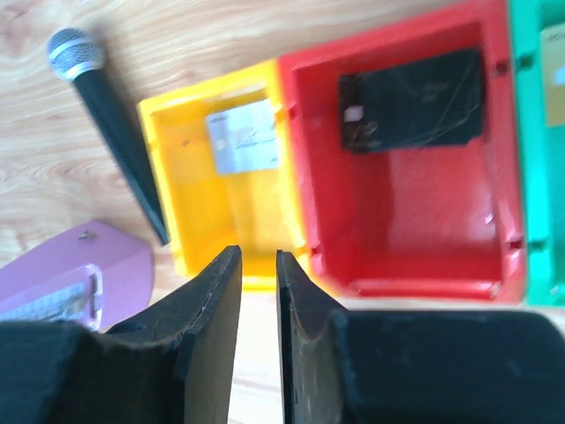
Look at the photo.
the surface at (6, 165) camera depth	52.1 centimeters.
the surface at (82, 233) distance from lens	42.5 centimeters.
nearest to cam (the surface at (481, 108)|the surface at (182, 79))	The surface at (481, 108).
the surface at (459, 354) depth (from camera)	3.2 centimeters.
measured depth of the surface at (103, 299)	38.9 centimeters.
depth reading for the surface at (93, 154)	43.6 centimeters.
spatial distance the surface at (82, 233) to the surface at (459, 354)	46.2 centimeters.
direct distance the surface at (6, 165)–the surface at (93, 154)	18.9 centimeters.
